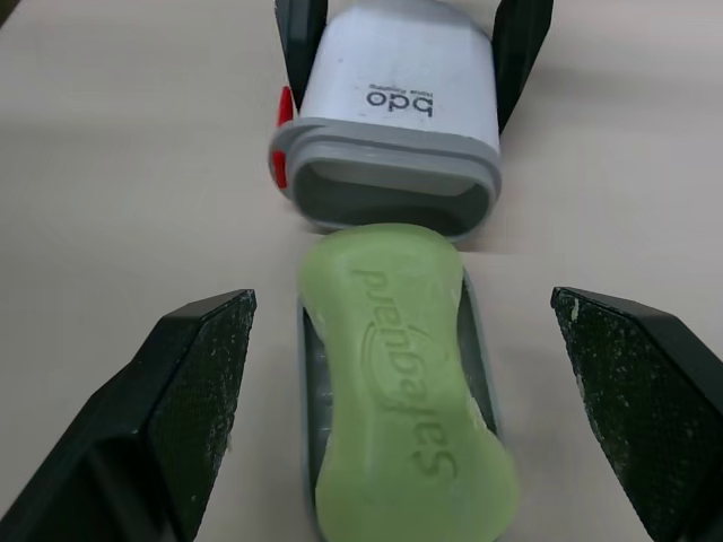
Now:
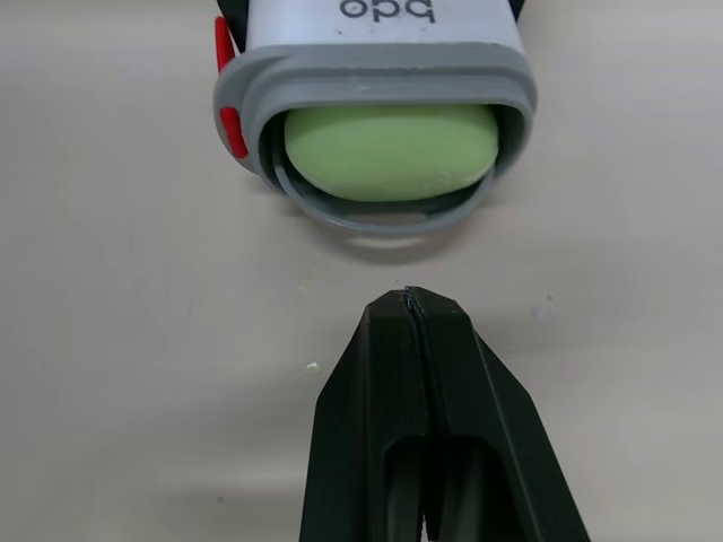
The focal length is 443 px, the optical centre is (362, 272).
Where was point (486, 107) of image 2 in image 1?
moved
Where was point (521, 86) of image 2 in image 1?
moved
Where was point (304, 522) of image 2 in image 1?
on the gripper
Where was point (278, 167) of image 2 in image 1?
moved
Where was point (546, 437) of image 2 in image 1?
on the gripper
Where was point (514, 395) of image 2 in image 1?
on the gripper
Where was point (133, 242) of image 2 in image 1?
hidden
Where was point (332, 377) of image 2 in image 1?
on the gripper
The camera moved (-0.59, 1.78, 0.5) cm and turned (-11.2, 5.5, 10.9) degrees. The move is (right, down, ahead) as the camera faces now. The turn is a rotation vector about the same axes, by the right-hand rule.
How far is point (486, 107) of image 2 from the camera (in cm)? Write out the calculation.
In image 1: it moved, so can't triangulate
Depth ≈ 9.9 cm
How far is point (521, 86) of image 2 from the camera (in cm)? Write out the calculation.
In image 1: it moved, so can't triangulate
Depth ≈ 9.3 cm
